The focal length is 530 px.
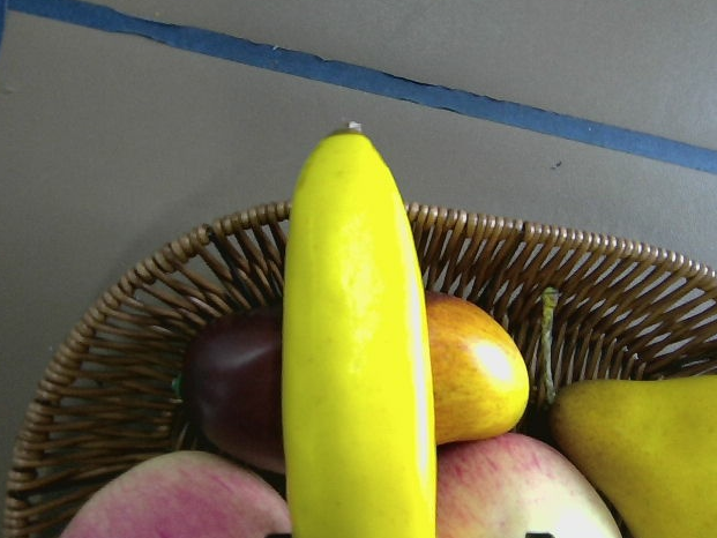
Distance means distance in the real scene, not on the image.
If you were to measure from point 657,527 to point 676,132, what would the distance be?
16.3 cm

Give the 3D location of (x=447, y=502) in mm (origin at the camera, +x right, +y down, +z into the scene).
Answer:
(29, 75, 173)

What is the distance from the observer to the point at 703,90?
0.236 metres

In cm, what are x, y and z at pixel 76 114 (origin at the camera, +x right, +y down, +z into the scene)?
(-11.5, -6.3, 21.8)

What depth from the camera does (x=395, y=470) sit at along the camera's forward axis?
125 millimetres

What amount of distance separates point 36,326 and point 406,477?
0.569 ft

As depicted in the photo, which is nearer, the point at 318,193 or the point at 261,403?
the point at 318,193

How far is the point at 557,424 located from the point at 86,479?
179 millimetres

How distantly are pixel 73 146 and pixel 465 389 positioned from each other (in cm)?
18.2

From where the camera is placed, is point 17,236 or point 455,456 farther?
point 17,236

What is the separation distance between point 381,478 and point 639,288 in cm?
13.3

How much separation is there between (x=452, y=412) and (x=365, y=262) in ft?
0.227

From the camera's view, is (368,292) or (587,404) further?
(587,404)

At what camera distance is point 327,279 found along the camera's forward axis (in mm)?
133

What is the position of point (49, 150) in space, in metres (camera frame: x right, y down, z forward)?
(-0.127, -0.048, 0.218)

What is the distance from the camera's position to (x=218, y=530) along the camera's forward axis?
155mm

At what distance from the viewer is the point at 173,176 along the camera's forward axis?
0.221m

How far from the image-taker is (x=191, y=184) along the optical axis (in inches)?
8.74

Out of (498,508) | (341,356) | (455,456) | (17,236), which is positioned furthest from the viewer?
(17,236)

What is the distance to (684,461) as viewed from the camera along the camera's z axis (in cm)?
17.3

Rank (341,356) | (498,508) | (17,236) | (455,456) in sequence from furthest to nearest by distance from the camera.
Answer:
(17,236)
(455,456)
(498,508)
(341,356)

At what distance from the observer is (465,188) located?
230 mm

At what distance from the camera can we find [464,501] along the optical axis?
0.170 metres
